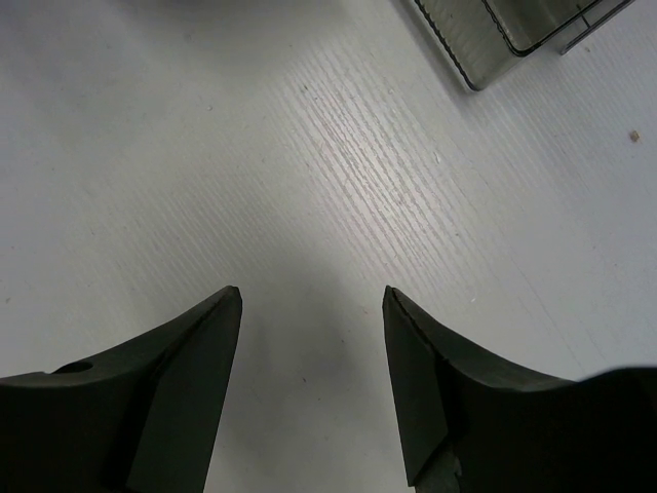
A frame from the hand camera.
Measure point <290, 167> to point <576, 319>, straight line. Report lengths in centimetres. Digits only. 18.6
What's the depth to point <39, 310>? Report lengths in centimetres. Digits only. 22.8
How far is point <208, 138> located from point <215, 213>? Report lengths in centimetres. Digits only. 4.2
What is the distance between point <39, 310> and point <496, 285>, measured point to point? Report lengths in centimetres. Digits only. 26.2
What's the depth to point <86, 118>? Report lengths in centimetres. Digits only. 22.1
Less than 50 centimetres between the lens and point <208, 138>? yes
